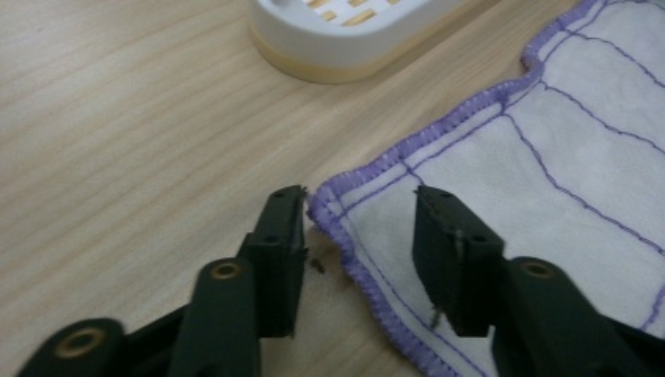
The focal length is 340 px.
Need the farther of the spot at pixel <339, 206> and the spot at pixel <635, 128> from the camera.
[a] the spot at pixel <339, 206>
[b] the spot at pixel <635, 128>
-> [b]
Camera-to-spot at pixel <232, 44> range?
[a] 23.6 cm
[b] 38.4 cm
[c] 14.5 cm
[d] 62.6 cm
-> [c]
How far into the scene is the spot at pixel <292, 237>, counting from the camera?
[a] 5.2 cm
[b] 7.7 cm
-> [b]
